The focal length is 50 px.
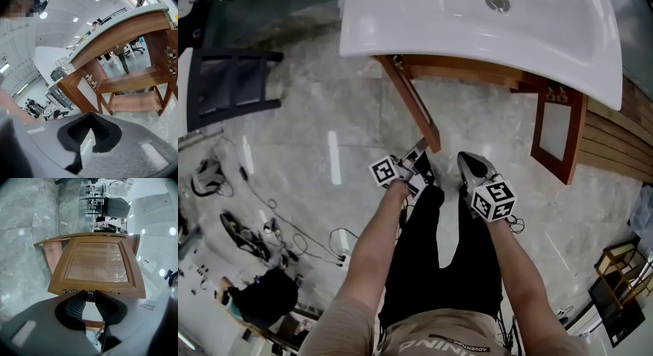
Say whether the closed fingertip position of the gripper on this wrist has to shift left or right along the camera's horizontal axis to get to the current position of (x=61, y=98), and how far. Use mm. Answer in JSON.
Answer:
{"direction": "left", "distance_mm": 553}

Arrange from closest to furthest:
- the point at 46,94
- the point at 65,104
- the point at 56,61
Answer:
the point at 65,104 → the point at 46,94 → the point at 56,61

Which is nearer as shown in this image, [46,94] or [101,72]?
[101,72]

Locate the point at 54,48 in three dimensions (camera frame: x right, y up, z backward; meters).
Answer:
(-2.628, 3.047, -2.921)

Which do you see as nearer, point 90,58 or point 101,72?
point 90,58

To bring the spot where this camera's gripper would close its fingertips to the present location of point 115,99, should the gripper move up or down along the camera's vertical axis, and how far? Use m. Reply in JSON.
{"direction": "down", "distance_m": 0.085}

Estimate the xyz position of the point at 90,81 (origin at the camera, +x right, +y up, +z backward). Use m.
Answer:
(0.009, 0.057, -0.396)

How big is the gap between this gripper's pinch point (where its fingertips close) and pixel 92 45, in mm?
263

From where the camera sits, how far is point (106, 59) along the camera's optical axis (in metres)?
1.673

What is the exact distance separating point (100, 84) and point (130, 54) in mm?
1415

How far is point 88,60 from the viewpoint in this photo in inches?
10.41

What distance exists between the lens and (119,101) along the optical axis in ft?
1.833

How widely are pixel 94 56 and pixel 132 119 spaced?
68.7 cm

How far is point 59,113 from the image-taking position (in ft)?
0.666

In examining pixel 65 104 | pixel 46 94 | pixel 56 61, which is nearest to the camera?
pixel 65 104

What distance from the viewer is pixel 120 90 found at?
325 millimetres

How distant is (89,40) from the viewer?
174 mm

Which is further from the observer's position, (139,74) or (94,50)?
(139,74)

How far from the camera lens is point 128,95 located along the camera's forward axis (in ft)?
1.719

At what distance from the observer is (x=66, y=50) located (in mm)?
3574

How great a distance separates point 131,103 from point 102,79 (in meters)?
0.409

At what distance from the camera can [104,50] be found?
0.630ft

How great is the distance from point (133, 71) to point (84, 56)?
1.354ft

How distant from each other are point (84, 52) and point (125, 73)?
0.400 m

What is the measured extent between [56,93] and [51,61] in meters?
3.016

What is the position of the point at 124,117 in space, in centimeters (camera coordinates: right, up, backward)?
(40.6, -33.6, -48.9)

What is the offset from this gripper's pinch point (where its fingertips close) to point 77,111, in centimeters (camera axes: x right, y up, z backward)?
(-4.2, -3.5, -7.8)
